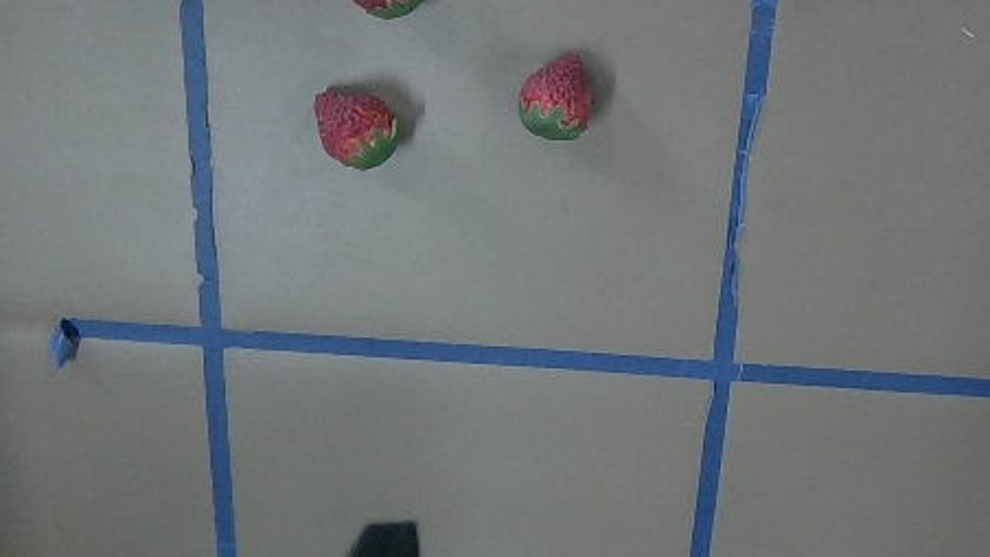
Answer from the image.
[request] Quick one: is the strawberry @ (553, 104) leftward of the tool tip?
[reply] Yes.
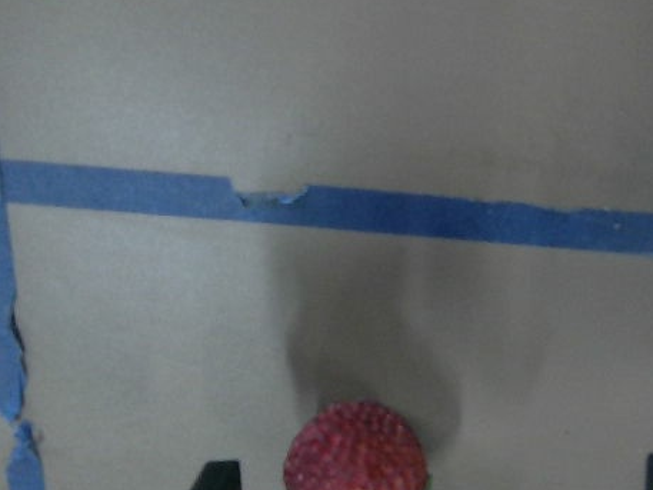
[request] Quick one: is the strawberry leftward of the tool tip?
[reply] Yes.
